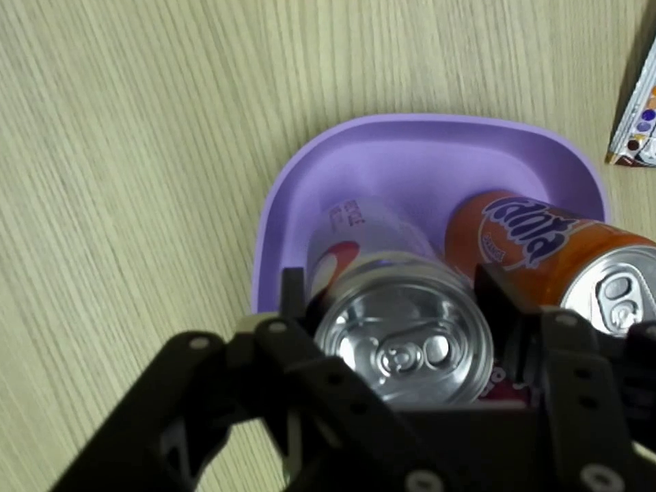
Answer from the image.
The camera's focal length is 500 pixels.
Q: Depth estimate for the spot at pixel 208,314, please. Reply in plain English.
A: The camera is 0.284 meters from the spot at pixel 208,314.
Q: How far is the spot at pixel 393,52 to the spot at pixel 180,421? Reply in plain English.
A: Estimated: 0.219 meters.
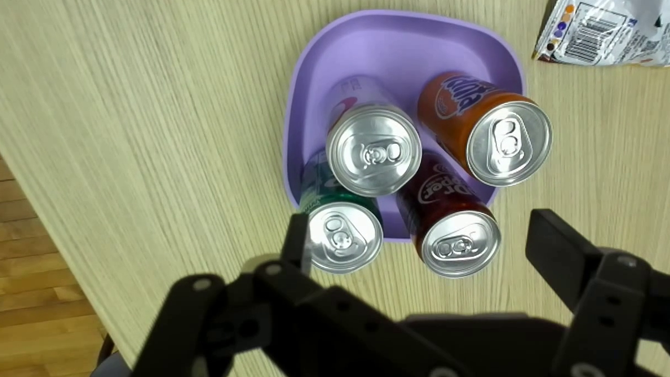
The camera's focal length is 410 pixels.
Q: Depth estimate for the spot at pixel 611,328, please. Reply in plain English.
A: The camera is 0.082 meters from the spot at pixel 611,328.
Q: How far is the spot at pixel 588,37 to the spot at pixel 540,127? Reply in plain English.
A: Estimated: 0.127 meters.
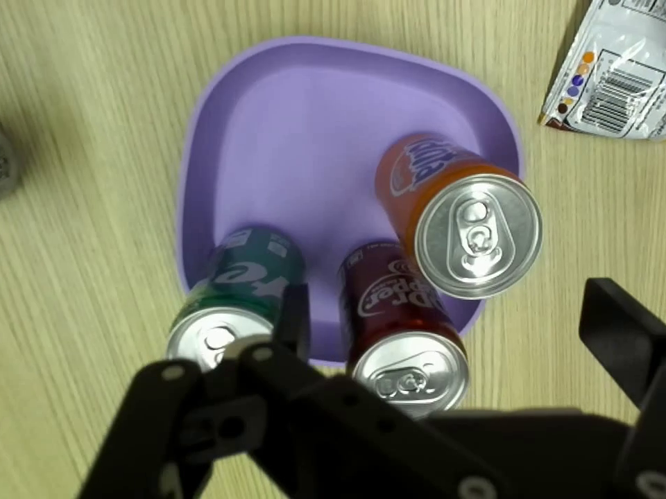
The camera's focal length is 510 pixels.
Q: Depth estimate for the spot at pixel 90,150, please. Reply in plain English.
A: The camera is 0.292 meters from the spot at pixel 90,150.
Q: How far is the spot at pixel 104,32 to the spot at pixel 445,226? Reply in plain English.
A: Estimated: 0.207 meters.
